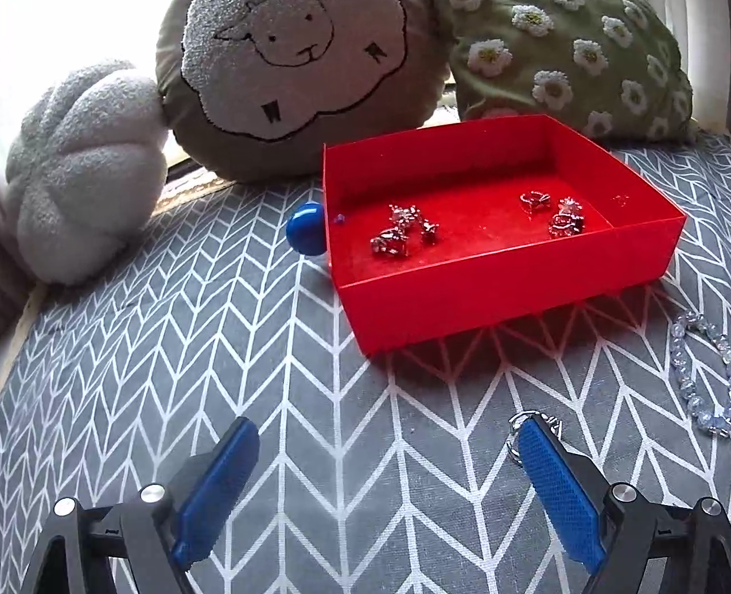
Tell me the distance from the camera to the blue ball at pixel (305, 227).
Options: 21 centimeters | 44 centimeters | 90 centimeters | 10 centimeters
21 centimeters
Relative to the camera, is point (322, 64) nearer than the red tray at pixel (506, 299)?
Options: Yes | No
No
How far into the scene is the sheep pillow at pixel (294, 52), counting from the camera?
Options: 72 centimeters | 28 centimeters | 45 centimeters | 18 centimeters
28 centimeters
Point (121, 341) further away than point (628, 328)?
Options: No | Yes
Yes
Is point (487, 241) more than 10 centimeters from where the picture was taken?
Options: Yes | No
Yes
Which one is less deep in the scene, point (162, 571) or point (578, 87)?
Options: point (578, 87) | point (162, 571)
point (162, 571)
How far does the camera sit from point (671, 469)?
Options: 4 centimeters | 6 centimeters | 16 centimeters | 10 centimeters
10 centimeters
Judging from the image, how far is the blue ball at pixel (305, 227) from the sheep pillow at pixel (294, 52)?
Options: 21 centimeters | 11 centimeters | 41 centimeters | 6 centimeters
21 centimeters
